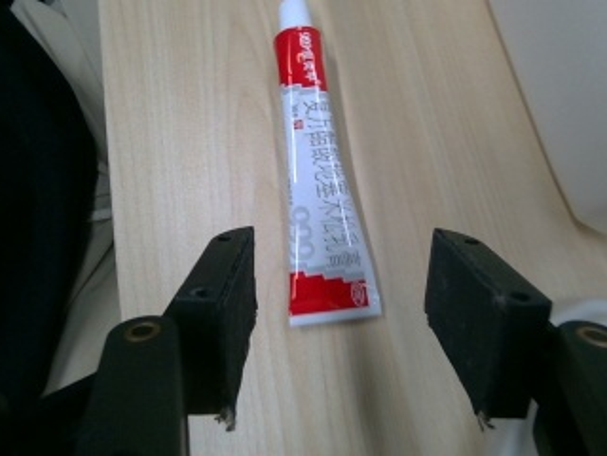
The estimated depth of the spot at (439, 92) from the camera is 18 cm.
Taking depth into account, the spot at (78, 23) and the tube seen at (317, 171) are 27 cm apart.
Out of the spot at (156, 71) and the spot at (588, 73), closest to the camera is the spot at (588, 73).
Out of the spot at (492, 282) and the tube seen at (317, 171), closest to the camera is the spot at (492, 282).
Going straight from the spot at (156, 71) to the spot at (439, 92) covers 13 cm.
